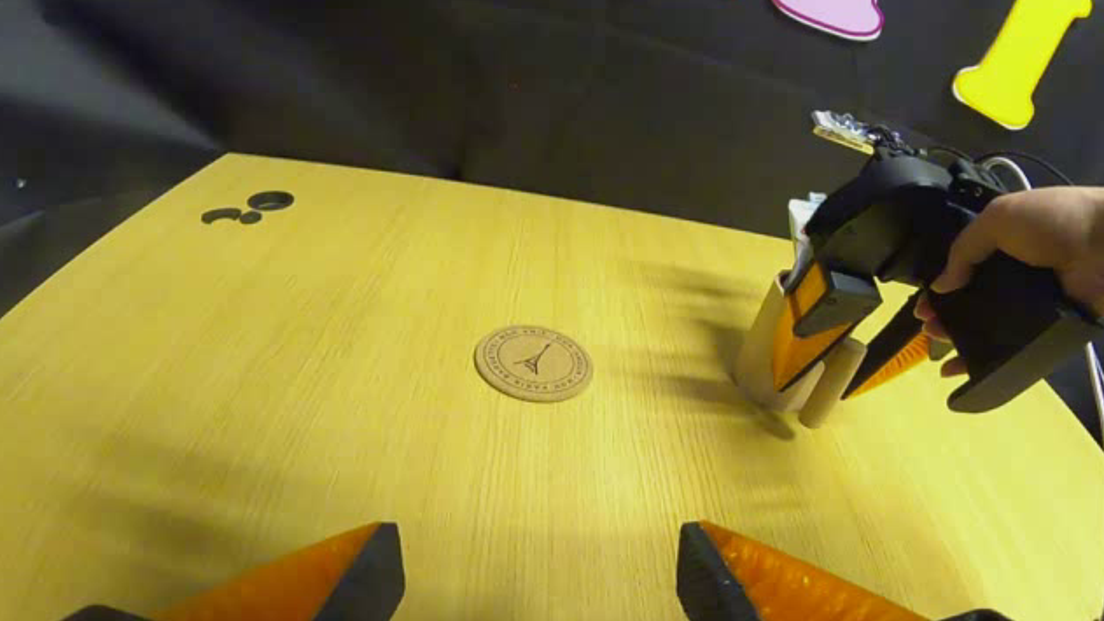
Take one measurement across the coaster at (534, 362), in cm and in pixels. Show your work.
Real size ≈ 9.3 cm
Edges: (473, 356), (592, 371)
Size in pixels = √((592 - 473)² + (371 - 356)²) = 120 px
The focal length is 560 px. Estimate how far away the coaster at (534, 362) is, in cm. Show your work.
Distance = focal length · real size / size in pixels = 560 · 9.3 / 120 = 43.4 cm
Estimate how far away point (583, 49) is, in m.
0.559
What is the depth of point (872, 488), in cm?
33.6
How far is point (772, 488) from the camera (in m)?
0.338
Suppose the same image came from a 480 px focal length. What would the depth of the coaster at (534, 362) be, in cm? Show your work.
Distance = focal length · real size / size in pixels = 480 · 9.3 / 120 = 37.2 cm
